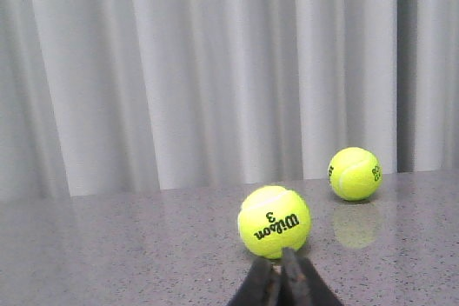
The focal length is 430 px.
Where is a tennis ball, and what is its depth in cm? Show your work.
Pixel: (275, 216)
Endpoints: (240, 236), (306, 206)
Size in the image = √((306 − 240)² + (236 − 206)²) = 72 px
Real size ≈ 6.7 cm
Depth = focal length × real size / size in the image = 430 × 6.7 / 72 = 40.0 cm
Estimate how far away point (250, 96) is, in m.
0.636
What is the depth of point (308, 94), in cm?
63.9
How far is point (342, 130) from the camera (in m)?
0.671
